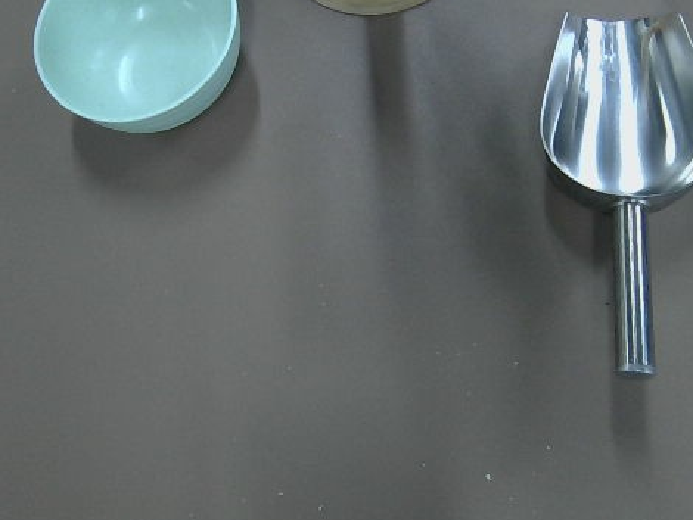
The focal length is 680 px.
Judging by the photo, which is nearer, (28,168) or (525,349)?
(525,349)

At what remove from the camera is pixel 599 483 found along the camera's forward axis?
0.37 m

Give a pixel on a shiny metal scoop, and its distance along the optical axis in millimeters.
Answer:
(627,109), 397 millimeters

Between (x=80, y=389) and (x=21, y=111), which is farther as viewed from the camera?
(x=21, y=111)

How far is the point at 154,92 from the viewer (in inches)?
18.78

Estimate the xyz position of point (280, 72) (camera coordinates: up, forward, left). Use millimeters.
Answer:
(128, 471, 45)

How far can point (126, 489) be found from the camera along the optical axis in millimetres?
412

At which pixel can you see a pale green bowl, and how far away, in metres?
[137,36], 0.488 metres

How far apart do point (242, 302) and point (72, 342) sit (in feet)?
0.38

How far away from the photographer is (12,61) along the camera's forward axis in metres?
0.51

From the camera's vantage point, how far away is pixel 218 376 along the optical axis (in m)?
0.42

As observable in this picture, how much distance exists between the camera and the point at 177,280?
0.44 m

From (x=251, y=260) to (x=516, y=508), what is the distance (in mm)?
217

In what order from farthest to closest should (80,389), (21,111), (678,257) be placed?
(21,111)
(80,389)
(678,257)

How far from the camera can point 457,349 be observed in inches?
15.72

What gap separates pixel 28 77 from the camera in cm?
50.7

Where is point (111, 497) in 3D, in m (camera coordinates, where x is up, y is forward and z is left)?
(-0.143, 0.413, 0.141)

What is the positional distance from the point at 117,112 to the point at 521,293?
0.29 metres

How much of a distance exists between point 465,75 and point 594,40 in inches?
3.23
